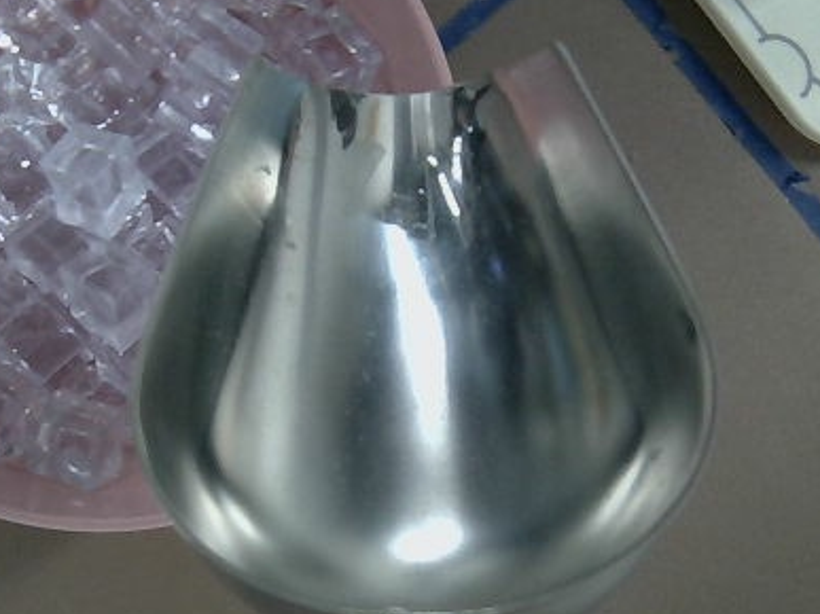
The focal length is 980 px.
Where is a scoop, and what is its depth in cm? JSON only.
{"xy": [426, 382], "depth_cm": 13.7}
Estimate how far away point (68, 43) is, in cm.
30.3
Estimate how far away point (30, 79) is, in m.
0.299
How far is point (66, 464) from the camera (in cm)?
30.2
